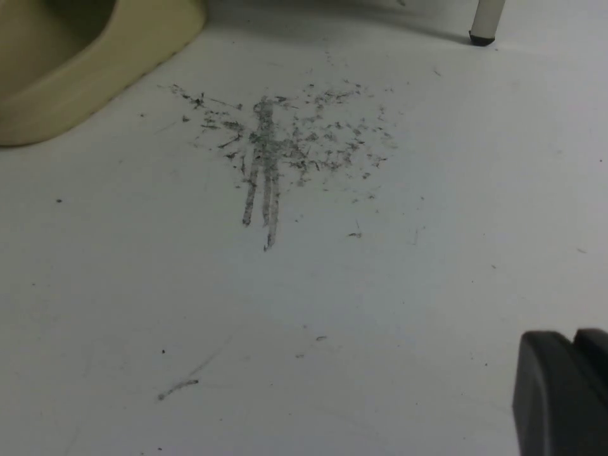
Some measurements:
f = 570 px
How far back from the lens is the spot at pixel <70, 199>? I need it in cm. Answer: 32.1 cm
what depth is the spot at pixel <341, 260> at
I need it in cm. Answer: 29.4 cm
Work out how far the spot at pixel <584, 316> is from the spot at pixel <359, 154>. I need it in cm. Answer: 16.1 cm
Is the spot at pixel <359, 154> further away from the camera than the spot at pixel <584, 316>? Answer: yes
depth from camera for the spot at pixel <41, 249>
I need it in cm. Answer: 29.3 cm
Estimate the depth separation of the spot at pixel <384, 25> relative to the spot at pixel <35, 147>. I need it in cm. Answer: 15.0 cm
